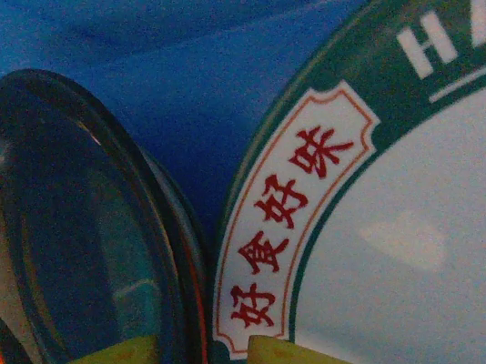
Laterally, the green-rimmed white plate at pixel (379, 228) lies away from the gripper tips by 4.3 centimetres to the right.
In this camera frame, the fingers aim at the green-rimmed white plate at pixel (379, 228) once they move up.
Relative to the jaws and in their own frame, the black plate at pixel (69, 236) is 5.1 centimetres to the left, 0.7 centimetres up and 5.2 centimetres forward.
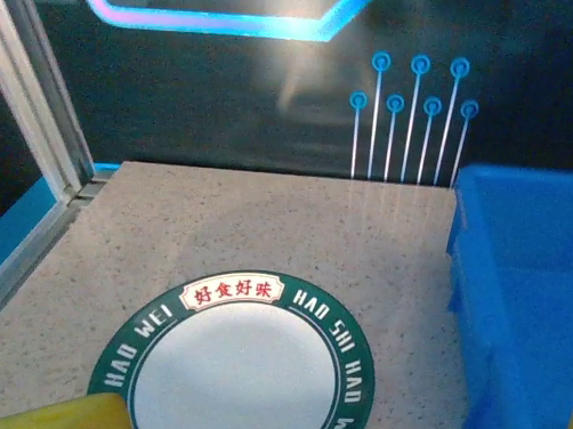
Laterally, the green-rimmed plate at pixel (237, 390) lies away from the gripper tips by 7.3 centimetres to the left.
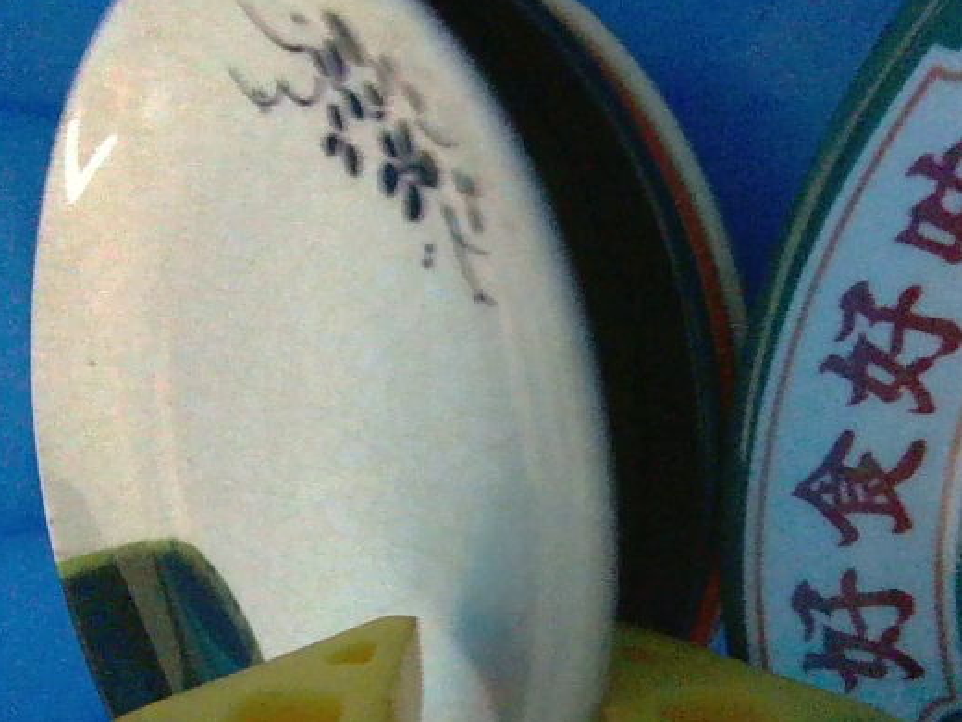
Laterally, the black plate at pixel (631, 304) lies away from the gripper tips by 1.5 centimetres to the right.
